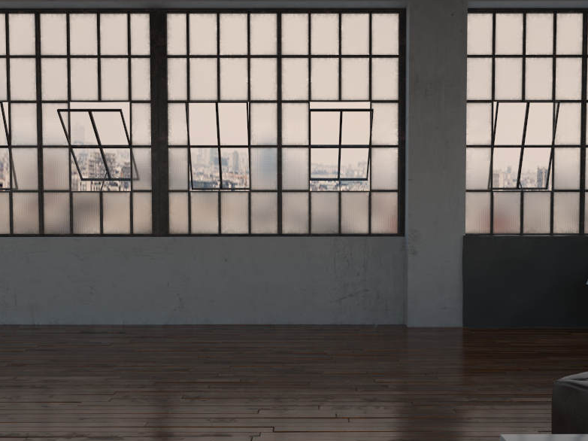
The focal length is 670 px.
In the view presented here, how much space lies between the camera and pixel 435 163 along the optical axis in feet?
21.3

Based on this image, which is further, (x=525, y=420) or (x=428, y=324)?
(x=428, y=324)

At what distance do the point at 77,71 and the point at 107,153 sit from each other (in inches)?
34.0

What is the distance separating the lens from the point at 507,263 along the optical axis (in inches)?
255

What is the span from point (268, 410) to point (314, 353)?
5.22ft

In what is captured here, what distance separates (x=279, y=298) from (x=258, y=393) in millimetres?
2628

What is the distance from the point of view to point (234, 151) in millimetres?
6829

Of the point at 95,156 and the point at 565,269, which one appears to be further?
the point at 95,156

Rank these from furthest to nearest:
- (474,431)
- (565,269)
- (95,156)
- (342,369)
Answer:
(95,156), (565,269), (342,369), (474,431)

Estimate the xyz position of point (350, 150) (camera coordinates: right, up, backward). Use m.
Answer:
(0.57, 0.72, -6.81)

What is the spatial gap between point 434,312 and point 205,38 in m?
3.57

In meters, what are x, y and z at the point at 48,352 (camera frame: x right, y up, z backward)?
(-1.98, -1.07, -5.40)

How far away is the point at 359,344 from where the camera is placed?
5.66 m

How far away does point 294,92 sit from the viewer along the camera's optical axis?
679cm

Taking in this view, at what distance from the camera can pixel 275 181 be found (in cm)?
680

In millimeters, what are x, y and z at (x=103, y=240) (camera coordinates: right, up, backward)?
(-1920, -203, -6773)

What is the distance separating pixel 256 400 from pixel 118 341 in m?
2.34

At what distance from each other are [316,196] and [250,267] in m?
0.98

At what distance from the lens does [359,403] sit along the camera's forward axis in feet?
12.7

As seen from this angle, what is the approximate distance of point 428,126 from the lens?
21.3ft

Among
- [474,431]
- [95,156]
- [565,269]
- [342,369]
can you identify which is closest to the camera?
[474,431]

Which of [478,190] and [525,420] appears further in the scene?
[478,190]

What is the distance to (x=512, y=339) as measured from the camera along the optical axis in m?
5.84
